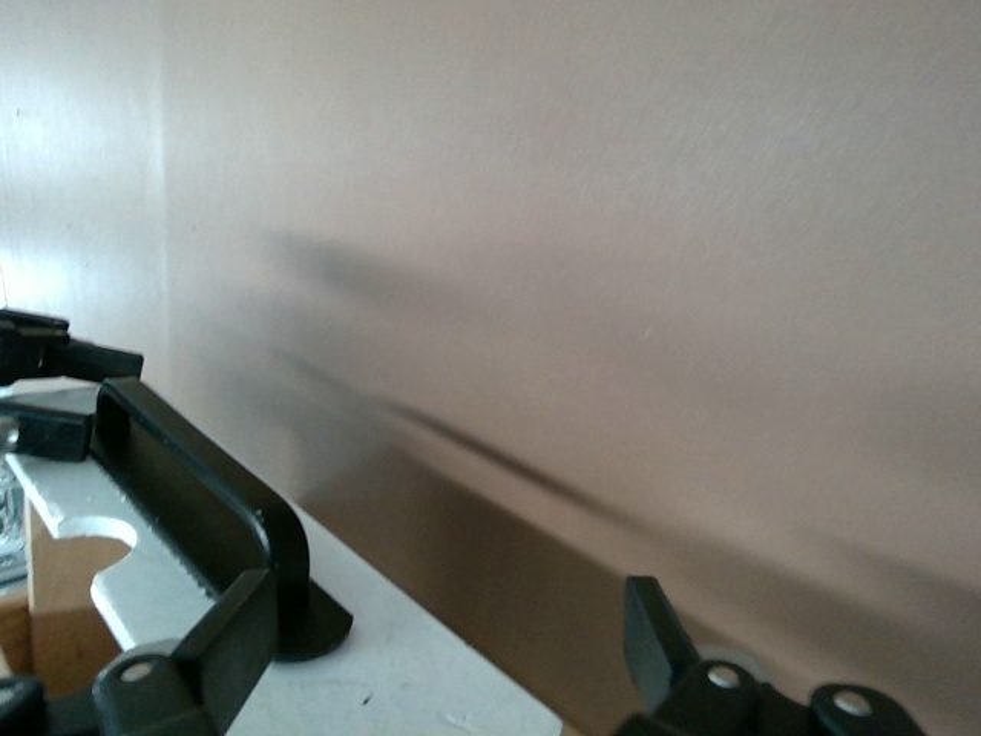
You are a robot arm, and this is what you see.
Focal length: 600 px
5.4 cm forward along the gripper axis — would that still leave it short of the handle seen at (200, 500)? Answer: Yes.
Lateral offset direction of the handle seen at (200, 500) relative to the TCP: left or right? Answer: I'm going with left.
